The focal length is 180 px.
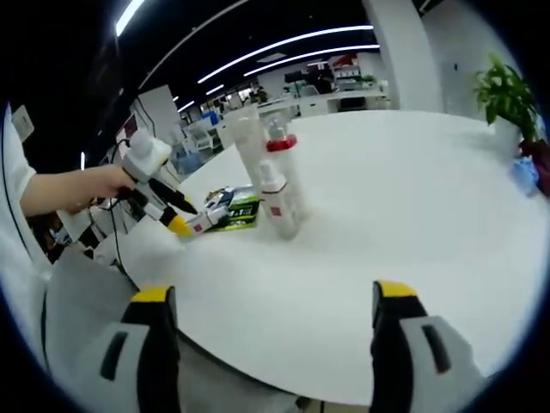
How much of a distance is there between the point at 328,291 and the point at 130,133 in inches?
34.10

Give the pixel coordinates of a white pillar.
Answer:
(400, 57)

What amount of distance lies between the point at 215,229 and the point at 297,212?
6.56 inches

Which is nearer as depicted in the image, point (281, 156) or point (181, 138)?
point (281, 156)

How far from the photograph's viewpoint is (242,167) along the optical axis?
57.9 cm

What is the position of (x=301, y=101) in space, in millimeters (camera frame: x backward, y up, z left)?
(-2275, 1506, -403)

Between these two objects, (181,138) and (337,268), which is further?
(181,138)

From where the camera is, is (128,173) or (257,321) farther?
(128,173)

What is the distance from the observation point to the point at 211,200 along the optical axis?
0.447 meters

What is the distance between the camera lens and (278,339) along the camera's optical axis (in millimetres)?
146

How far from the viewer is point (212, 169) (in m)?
0.687

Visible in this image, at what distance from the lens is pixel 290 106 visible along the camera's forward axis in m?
2.301

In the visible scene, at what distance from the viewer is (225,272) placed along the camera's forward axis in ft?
0.799

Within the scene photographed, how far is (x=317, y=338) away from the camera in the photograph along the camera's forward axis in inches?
5.33

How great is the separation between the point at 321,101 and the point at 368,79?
3141 millimetres

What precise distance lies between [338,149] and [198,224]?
41.4 cm

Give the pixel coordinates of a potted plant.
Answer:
[502, 99]

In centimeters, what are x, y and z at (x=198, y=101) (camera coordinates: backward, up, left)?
(-450.4, 318.9, 230.1)

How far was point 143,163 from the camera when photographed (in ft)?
0.731
